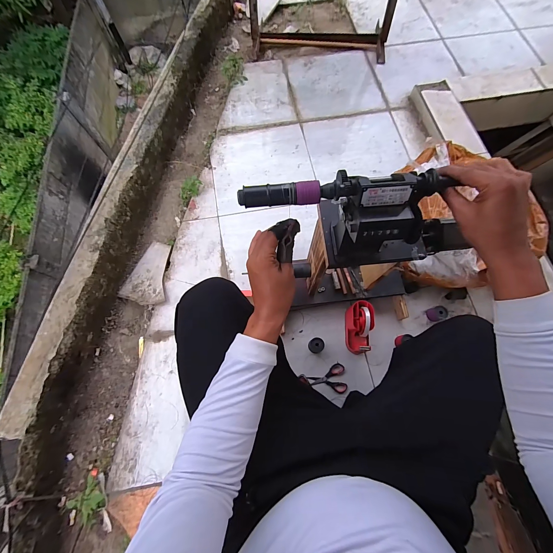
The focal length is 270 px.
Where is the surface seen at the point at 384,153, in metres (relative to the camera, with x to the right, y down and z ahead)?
(0.442, -0.504, 1.085)

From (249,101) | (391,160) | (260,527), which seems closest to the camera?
(260,527)

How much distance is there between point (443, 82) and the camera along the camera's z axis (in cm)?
114.2

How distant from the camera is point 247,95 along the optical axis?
1191 millimetres

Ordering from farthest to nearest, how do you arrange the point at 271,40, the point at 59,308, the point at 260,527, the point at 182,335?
the point at 271,40 → the point at 59,308 → the point at 182,335 → the point at 260,527

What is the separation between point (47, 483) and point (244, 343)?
0.783m

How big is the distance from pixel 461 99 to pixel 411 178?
3.716 ft

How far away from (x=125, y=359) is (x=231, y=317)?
579mm

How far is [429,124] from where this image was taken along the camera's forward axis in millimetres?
1099

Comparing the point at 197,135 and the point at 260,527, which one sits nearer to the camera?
the point at 260,527

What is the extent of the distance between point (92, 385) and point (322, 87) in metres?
1.482

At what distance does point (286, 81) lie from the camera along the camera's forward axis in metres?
1.221

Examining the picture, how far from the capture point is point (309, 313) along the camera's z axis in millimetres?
873

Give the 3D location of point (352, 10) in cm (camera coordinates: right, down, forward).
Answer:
(39.6, -139.6, 139.2)

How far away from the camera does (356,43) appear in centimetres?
131.9

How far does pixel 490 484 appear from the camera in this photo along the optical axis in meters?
0.726

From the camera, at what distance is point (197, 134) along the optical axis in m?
1.188

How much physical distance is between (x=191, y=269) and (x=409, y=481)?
2.617 feet

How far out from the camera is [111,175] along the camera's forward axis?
907 mm

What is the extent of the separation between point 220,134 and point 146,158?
334 millimetres

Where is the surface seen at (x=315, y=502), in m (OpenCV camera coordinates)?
(0.053, 0.310, 0.365)

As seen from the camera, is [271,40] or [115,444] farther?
[271,40]

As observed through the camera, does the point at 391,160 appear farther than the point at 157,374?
Yes
